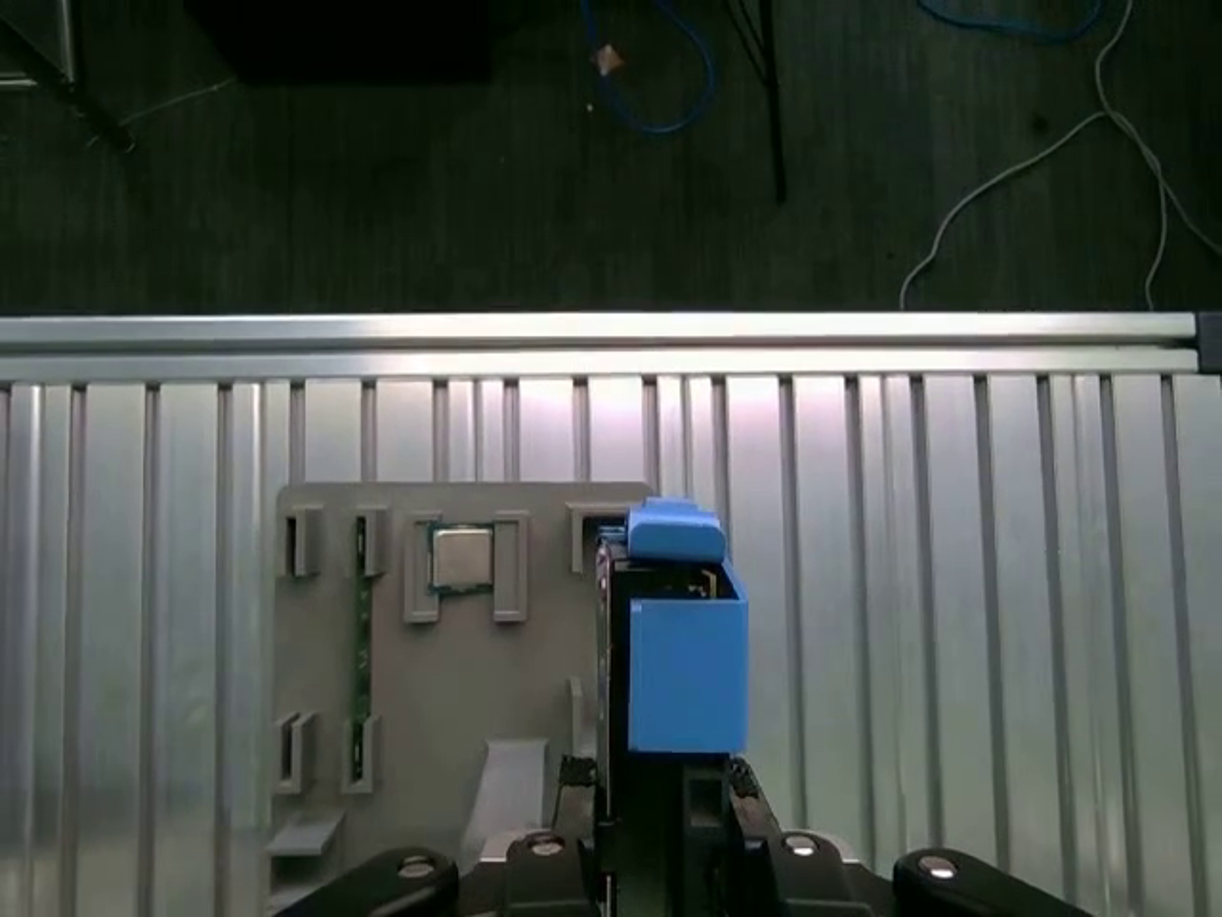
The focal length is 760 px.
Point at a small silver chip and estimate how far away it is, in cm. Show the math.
Pixel: (461, 558)
Edges: (461, 526), (461, 591)
Apparent span = 591 - 526 = 65 px
Real span ≈ 3.5 cm
Distance = focal length · real span / apparent span = 760 · 3.5 / 65 = 40.9 cm
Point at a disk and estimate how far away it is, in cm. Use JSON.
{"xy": [682, 652], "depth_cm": 12.5}
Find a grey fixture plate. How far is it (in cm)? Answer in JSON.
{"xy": [468, 734], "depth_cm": 40.8}
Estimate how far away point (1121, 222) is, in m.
1.35
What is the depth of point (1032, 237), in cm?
133.0
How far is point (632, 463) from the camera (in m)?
0.43
